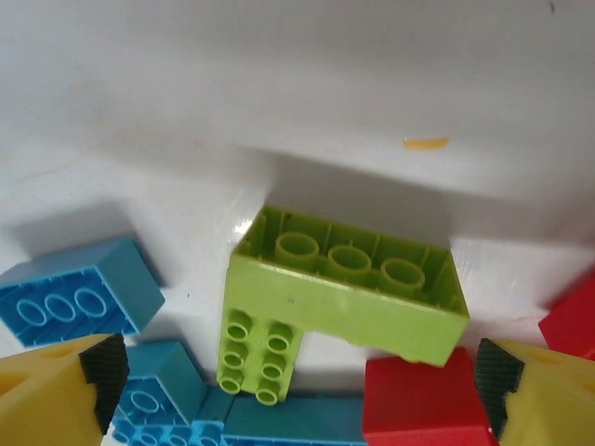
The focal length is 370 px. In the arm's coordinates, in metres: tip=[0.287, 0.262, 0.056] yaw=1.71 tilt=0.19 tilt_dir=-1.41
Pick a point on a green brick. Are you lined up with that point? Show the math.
Green brick: at (368, 288)
Going straight down, the gripper lands at: (307, 326)
Gap right in the picture ≈ 0.015 m
Gap up in the picture ≈ 0.015 m
Picture right, in the arm's axes = (cos(yaw), sin(yaw)) = (cos(1.71), sin(1.71)) = (-0.139, 0.990)
Picture up, in the arm's axes = (-sin(yaw), cos(yaw)) = (-0.990, -0.139)
Move = gap right × picture right + gap up × picture up = 0.015 × (-0.139, 0.990) + 0.015 × (-0.990, -0.139) = (-0.017, 0.013) m
Goal = tip + move = (0.287, 0.262) + (-0.017, 0.013) = (0.270, 0.275) m
Distance to move = √((-0.017)² + 0.013²) = 0.021 m
Lined up (within 0.02 m)? 0.021 ≥ 0.02, so no
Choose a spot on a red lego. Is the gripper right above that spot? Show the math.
Red lego: at (418, 404)
Going straight down, the gripper lands at: (307, 326)
Gap right in the picture ≈ 0.037 m
Gap up in the picture ≈ -0.038 m
Picture right, in the arm's axes = (cos(yaw), sin(yaw)) = (cos(1.71), sin(1.71)) = (-0.139, 0.990)
Picture up, in the arm's axes = (-sin(yaw), cos(yaw)) = (-0.990, -0.139)
Move = gap right × picture right + gap up × picture up = 0.037 × (-0.139, 0.990) + (-0.038) × (-0.990, -0.139) = (0.032, 0.042) m
Goal = tip + move = (0.287, 0.262) + (0.032, 0.042) = (0.319, 0.304) m
Distance to move = √(0.032² + 0.042²) = 0.053 m
Lined up (within 0.02 m)? 0.053 ≥ 0.02, so no
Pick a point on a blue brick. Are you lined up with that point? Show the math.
Blue brick: at (96, 288)
Going straight down, the gripper lands at: (307, 326)
Gap right in the picture ≈ -0.079 m
Gap up in the picture ≈ -0.007 m (measured in the arm's xy plane; from this camera angle, the point appears above the landing spot)
Picture right, in the arm's axes = (cos(yaw), sin(yaw)) = (cos(1.71), sin(1.71)) = (-0.139, 0.990)
Picture up, in the arm's axes = (-sin(yaw), cos(yaw)) = (-0.990, -0.139)
Move = gap right × picture right + gap up × picture up = -0.079 × (-0.139, 0.990) + (-0.007) × (-0.990, -0.139) = (0.018, -0.077) m
Goal = tip + move = (0.287, 0.262) + (0.018, -0.077) = (0.305, 0.185) m
Distance to move = √(0.018² + (-0.077)²) = 0.079 m
Lined up (within 0.02 m)? 0.079 ≥ 0.02, so no
